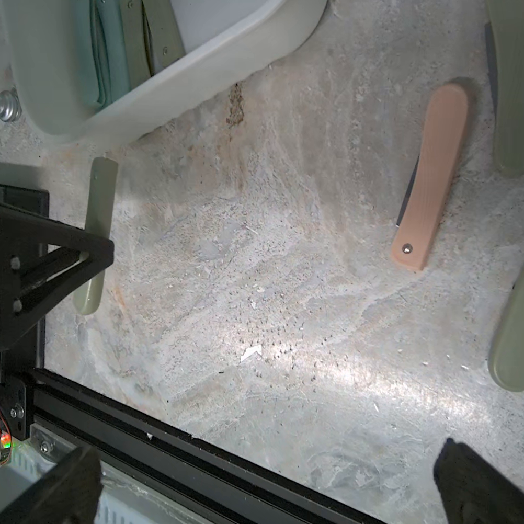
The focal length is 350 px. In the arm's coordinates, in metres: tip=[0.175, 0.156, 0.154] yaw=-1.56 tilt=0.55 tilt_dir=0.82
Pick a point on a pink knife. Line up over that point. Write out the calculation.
Pink knife: pixel (432, 180)
Going straight down, the gripper lands at: (358, 323)
Offset right in the image ≈ 0.041 m
Offset up in the image ≈ 0.086 m
Image right, in the arm's axes = (cos(yaw), sin(yaw)) = (cos(-1.56), sin(-1.56)) = (0.011, -1.000)
Image up, in the arm's axes = (-sin(yaw), cos(yaw)) = (1.000, 0.011)
Move = offset right × image right + offset up × image up = 0.041 × (0.011, -1.000) + 0.086 × (1.000, 0.011) = (0.086, -0.040) m
Goal = tip + move = (0.175, 0.156) + (0.086, -0.040) = (0.261, 0.116) m
Length of the move = √(0.086² + (-0.040)²) = 0.095 m
Lined up before moving (within 0.02 m)? 0.095 ≥ 0.02, so no
